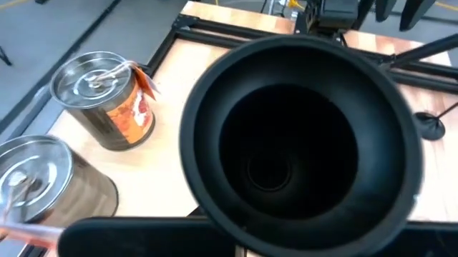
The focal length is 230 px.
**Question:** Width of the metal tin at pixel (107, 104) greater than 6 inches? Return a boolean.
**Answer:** False

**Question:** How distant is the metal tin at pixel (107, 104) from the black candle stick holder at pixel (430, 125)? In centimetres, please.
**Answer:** Around 60.3 centimetres.

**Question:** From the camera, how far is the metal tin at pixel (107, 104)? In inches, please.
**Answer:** The depth is 8.7 inches.

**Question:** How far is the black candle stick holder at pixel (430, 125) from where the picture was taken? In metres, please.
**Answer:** Roughly 0.486 metres.

